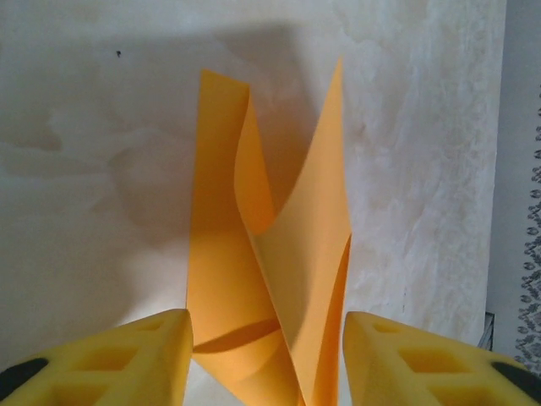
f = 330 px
**What depth would a depth sensor at the camera report for the spot at pixel x=235, y=78? No need to be exact.**
approximately 0.12 m

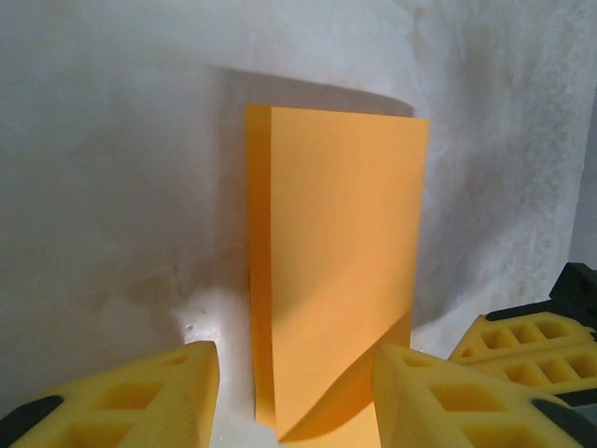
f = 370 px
**What depth would a depth sensor at the camera report for the spot at pixel x=286, y=151? No need to be exact.**
approximately 0.10 m

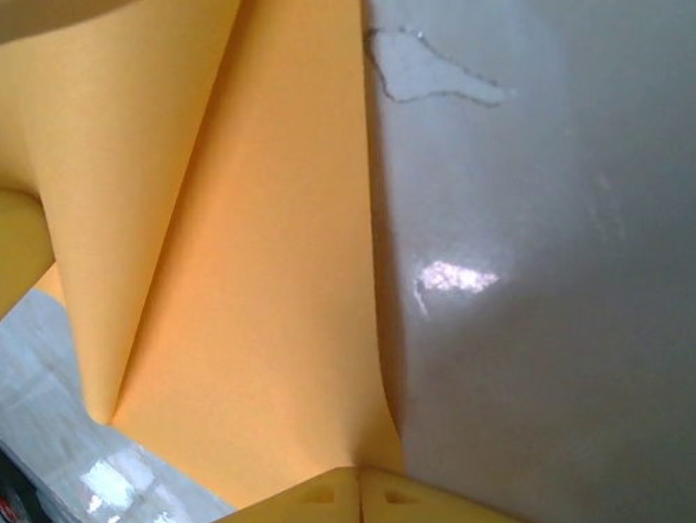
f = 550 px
**What depth would a depth sensor at the camera report for the spot at pixel x=398, y=354? No need to be exact.**
approximately 0.07 m

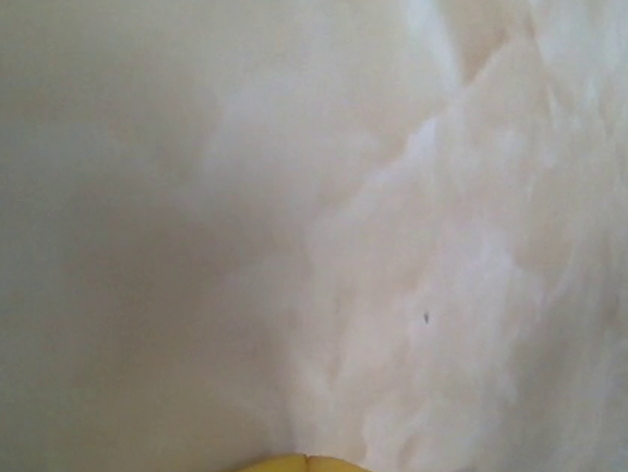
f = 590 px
**What depth would a depth sensor at the camera report for the spot at pixel x=77, y=427? No need to be exact.**
approximately 0.07 m

